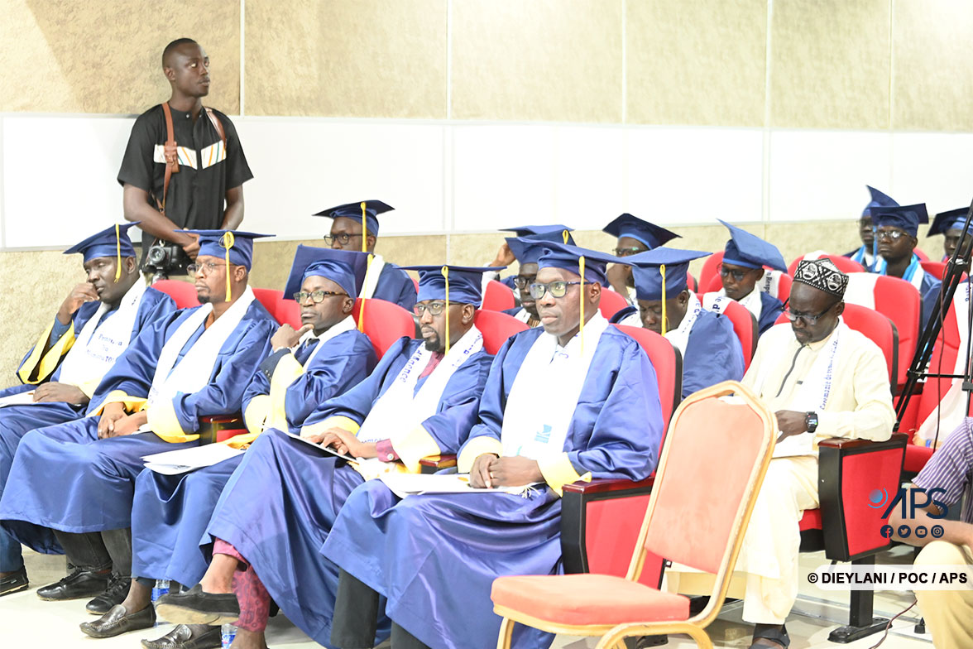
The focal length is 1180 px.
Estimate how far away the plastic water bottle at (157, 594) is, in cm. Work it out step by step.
Endpoints: (163, 579), (157, 626)
True size ≈ 17.2 cm
Size in the image = √((163 − 157)² + (626 − 579)²) = 47 px
Distance from the camera = focal length × true size / size in the image = 1180 × 17.2 / 47 = 431.8 cm
